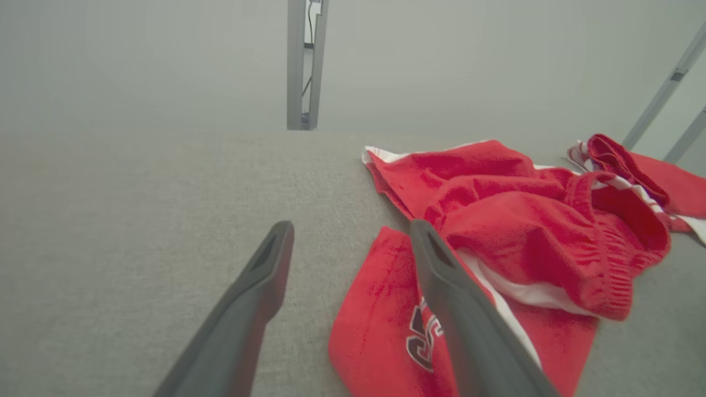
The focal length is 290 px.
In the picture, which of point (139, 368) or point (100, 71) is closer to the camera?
point (139, 368)

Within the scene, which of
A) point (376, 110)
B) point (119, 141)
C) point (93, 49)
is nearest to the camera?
point (119, 141)

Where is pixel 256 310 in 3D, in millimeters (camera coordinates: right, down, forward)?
(-24, 27, 73)

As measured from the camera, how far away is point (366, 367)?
5.69 inches

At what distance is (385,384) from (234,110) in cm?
61.3

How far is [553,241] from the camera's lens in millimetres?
159

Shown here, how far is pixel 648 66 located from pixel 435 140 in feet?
2.713

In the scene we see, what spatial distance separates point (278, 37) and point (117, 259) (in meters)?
0.509

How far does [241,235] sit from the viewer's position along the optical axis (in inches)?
8.23

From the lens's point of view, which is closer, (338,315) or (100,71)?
(338,315)

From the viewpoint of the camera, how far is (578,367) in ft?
0.542

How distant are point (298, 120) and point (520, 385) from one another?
2.219 ft

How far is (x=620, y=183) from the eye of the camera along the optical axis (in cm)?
25.7

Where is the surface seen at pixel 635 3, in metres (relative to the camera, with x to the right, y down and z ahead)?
(0.672, -0.464, 0.642)

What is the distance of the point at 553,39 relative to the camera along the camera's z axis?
668 millimetres

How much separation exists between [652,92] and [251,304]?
4.013 ft

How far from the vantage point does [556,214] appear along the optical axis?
0.187 meters

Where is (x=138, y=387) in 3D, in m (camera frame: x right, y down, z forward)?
(-0.097, 0.085, 0.132)

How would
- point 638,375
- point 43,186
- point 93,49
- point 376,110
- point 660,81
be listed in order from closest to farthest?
point 638,375
point 43,186
point 93,49
point 376,110
point 660,81

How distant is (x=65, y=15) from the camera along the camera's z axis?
1.482ft

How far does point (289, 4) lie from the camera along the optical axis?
52.4cm

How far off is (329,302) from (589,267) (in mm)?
151

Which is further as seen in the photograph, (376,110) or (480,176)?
(376,110)
